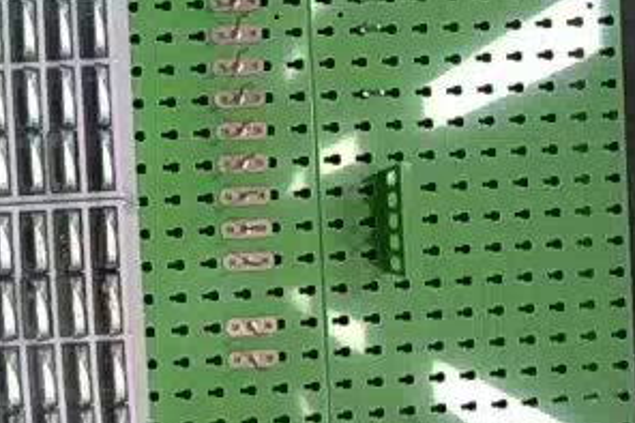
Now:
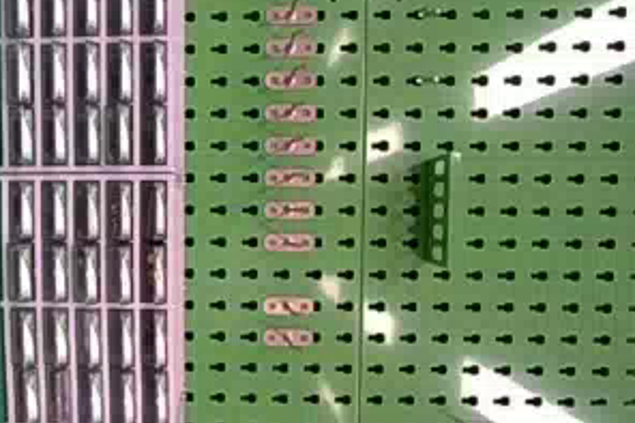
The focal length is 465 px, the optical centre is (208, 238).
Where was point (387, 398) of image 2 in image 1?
[357, 412]
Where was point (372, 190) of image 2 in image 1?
[327, 203]
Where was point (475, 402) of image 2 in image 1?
[443, 409]
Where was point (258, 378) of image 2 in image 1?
[226, 404]
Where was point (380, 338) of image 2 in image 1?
[346, 352]
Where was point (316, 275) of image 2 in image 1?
[278, 293]
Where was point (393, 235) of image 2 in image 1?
[351, 247]
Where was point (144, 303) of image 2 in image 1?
[100, 335]
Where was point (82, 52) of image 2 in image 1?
[21, 78]
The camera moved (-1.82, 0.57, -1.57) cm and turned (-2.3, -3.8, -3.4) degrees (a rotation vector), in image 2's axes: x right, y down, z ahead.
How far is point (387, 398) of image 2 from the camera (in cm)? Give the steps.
Match in image 1: (357, 412)
Lens distortion: small
With the camera's turn undone = (357, 412) rotated by (2.3, 3.8, 3.4) degrees = (379, 404)
Parallax in x = 379 − 387 = -8 px, too small to triangulate
Depth by eye ≈ 72.5 cm
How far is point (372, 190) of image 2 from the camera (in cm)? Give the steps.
Match in image 1: (327, 203)
Lens distortion: small
With the camera's turn undone = (327, 203) rotated by (2.3, 3.8, 3.4) degrees = (363, 192)
Parallax in x = 363 − 372 = -9 px, too small to triangulate
Depth by eye ≈ 71.2 cm
